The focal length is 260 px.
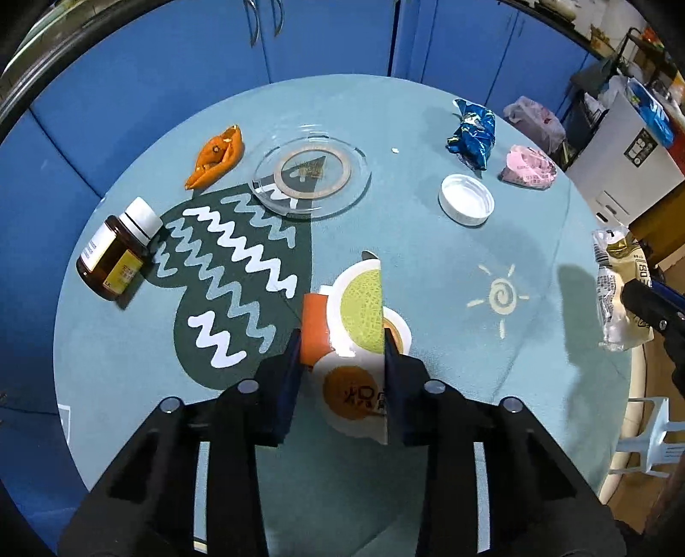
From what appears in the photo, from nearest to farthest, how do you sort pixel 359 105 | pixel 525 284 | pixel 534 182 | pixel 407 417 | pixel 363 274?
1. pixel 407 417
2. pixel 363 274
3. pixel 525 284
4. pixel 534 182
5. pixel 359 105

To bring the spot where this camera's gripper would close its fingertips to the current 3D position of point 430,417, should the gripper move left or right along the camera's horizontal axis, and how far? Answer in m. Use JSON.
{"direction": "right", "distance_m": 0.027}

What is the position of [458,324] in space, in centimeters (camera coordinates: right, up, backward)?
(6.8, -2.8, -13.9)

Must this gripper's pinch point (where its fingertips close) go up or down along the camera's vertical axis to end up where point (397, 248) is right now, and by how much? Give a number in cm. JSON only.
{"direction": "up", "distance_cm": 5.1}

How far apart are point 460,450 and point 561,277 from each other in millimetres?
173

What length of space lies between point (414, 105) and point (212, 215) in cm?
22.2

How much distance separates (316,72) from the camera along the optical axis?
1.665 feet

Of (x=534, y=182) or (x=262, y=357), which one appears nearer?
(x=262, y=357)

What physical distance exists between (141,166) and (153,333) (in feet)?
0.648

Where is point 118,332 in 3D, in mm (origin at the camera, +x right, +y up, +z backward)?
(-161, -41, -138)

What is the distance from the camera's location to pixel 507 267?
0.152 metres

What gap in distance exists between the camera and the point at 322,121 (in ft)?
0.695

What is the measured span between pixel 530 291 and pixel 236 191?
22.0 cm

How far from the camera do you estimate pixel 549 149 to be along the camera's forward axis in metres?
0.857

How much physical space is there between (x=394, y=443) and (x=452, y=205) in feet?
0.479

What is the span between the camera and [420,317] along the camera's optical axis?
14.1 centimetres

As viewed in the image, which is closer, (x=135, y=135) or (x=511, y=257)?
(x=511, y=257)

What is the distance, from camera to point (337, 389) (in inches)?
3.76

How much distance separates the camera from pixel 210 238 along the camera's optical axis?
164 millimetres

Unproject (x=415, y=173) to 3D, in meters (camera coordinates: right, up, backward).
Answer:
(0.056, 0.077, -0.183)

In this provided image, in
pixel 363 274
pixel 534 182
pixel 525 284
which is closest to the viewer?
pixel 363 274

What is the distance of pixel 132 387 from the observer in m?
0.123

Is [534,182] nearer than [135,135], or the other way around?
[534,182]

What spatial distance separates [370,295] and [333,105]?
0.697ft

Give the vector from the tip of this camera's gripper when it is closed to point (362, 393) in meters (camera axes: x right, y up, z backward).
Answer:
(0.009, -0.010, 0.036)

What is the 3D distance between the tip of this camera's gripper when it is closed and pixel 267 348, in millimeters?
39

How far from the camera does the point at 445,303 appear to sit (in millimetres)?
144
